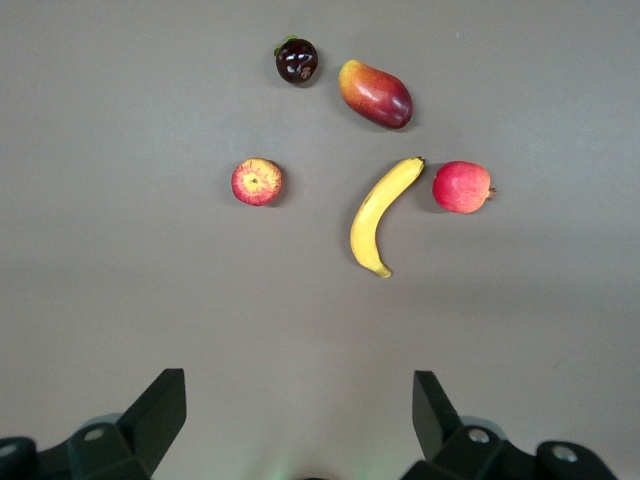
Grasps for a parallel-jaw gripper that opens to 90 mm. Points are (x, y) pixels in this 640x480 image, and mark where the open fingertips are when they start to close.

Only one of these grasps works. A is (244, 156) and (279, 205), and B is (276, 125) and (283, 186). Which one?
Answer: A

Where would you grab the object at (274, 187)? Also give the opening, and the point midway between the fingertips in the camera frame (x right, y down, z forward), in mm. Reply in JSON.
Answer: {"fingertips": [[257, 152], [261, 211]], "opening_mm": 89, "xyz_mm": [-96, -94, 589]}

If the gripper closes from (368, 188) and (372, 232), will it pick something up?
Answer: No

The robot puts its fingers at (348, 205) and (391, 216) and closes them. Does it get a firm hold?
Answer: Yes

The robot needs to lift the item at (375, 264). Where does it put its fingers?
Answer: [[351, 206], [388, 215]]

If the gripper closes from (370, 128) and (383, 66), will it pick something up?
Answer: Yes

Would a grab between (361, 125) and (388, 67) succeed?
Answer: Yes

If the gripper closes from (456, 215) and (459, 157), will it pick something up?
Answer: Yes

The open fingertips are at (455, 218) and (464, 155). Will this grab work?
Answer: Yes

